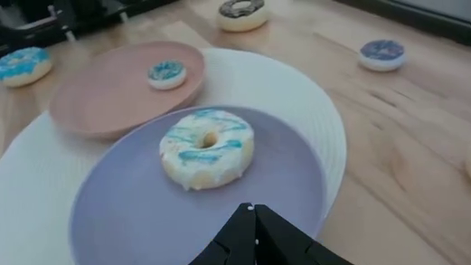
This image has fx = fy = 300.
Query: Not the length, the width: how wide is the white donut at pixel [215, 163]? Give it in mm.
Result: 77 millimeters.
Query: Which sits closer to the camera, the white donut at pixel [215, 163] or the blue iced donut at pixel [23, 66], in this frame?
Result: The white donut.
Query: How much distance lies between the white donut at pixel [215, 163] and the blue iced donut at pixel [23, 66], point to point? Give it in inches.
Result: 15.0 inches.
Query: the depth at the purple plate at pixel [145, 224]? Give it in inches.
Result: 9.1 inches.
